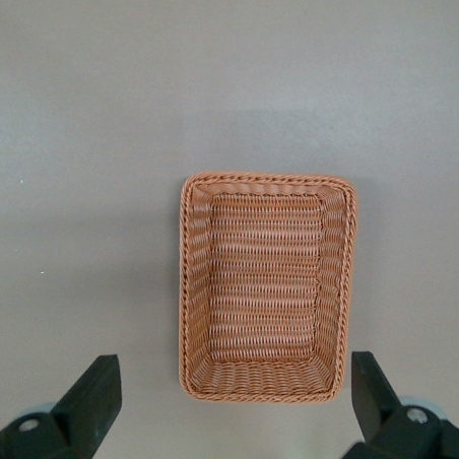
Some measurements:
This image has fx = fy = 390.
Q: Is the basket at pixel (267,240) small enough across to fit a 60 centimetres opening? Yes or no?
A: Yes
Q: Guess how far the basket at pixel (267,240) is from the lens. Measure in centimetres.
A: 59.9
